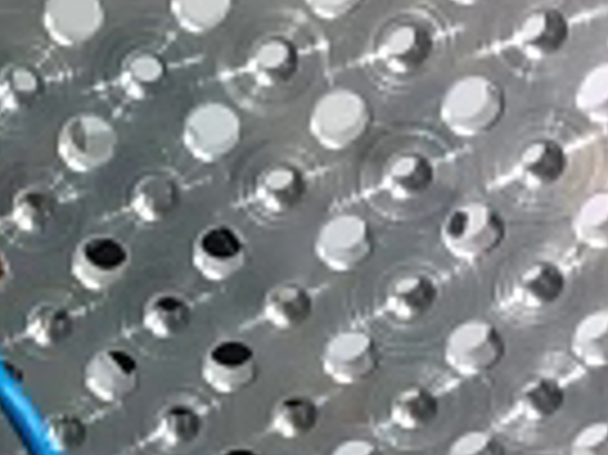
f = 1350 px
Prompt: What's the depth to the point at (407, 398) in millimeters? Tell me briefly.
Response: Estimated at 236 mm.

Prompt: What depth would a depth sensor at the camera report for the point at (425, 344) in millimeters? Tell me briefly.
Response: It's roughly 232 mm from the lens.

Prompt: Where along the depth axis is the point at (475, 241), counting from the camera in millimeters? Tell me briefly.
Response: 228 mm or so.

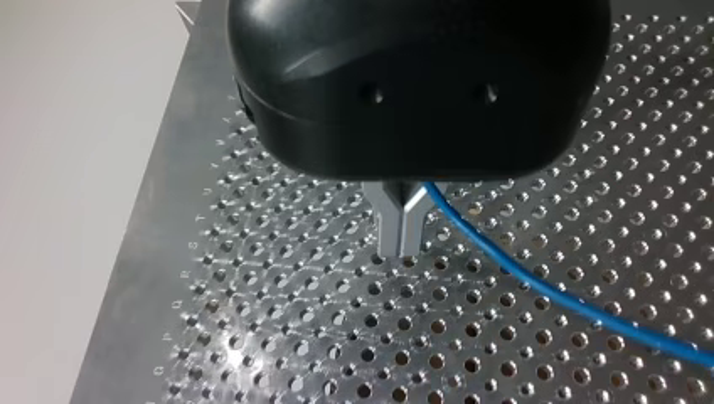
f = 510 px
Prompt: What's the depth to the point at (199, 292) in millimeters? Tell me briefly.
Response: Estimated at 325 mm.

Prompt: What depth would a depth sensor at the camera report for the point at (630, 280) in millimeters? Tell me briefly.
Response: It's roughly 309 mm from the lens.

Prompt: Where along the depth axis is the point at (655, 177), counting from the camera in millimeters? Tell me briefly.
Response: 335 mm or so.

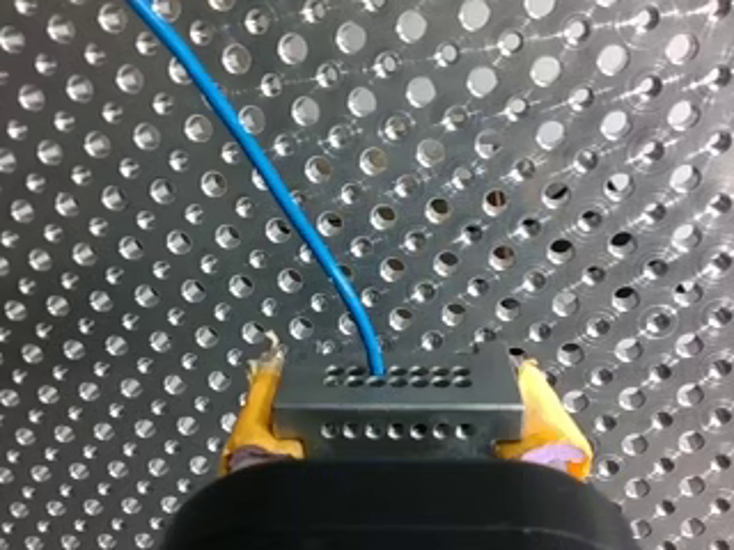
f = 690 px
Prompt: What's the depth to the point at (35, 409) in millimeters? Tell me briefly.
Response: Estimated at 309 mm.

Prompt: What depth would a depth sensor at the camera report for the point at (49, 496) in millimeters? Tell me briefly.
Response: It's roughly 326 mm from the lens.

Prompt: Where along the depth axis is the point at (597, 173), counting from the camera in millimeters? Tell me briefly.
Response: 227 mm or so.

